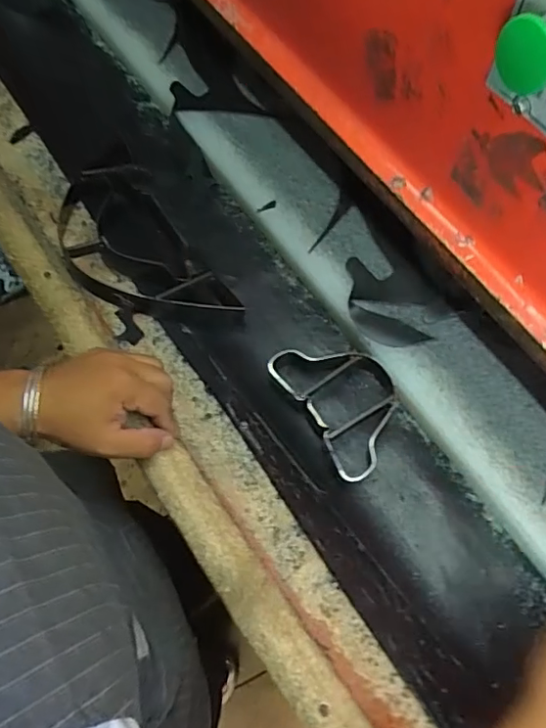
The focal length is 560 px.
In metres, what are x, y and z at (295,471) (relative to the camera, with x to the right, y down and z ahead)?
(0.019, 0.094, 0.488)

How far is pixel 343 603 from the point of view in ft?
1.478

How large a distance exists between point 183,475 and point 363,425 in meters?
0.170

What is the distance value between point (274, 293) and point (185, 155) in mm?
190

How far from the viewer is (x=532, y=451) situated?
0.469 m

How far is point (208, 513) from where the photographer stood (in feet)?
1.473

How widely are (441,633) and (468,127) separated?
386 mm

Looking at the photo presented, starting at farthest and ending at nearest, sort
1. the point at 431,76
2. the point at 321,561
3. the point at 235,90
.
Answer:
the point at 235,90 → the point at 321,561 → the point at 431,76

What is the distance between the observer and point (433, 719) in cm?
41.5

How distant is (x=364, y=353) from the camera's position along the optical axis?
512 millimetres

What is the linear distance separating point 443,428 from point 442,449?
0.068 feet

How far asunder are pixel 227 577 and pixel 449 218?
1.111ft

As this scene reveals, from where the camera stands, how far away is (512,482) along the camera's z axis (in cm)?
46.3

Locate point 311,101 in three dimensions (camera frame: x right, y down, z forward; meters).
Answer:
(0.035, -0.241, 0.513)

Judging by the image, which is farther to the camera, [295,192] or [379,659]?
[295,192]

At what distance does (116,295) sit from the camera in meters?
0.517

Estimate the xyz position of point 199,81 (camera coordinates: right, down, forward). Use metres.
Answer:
(-0.080, -0.305, 0.604)

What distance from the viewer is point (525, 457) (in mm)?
468

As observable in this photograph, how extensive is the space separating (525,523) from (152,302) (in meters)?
0.378

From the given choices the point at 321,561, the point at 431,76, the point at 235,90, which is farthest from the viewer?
the point at 235,90

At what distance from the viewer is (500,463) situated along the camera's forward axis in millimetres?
468

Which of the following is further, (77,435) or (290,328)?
(290,328)
